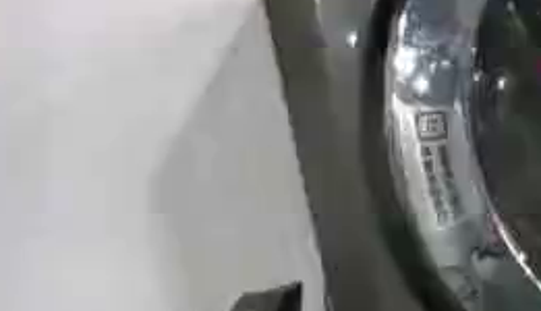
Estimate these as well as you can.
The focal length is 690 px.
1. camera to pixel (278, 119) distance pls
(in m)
1.36 m
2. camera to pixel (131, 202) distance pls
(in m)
1.36 m
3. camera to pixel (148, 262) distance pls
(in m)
1.35 m
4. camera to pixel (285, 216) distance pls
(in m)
1.35 m
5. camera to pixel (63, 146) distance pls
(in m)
1.37 m
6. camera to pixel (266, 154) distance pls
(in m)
1.36 m
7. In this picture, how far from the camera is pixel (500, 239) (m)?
0.55 m
